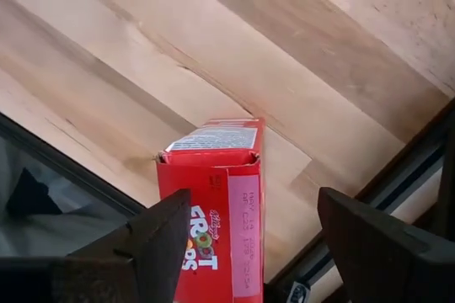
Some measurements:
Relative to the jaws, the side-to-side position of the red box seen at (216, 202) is 17 mm left.
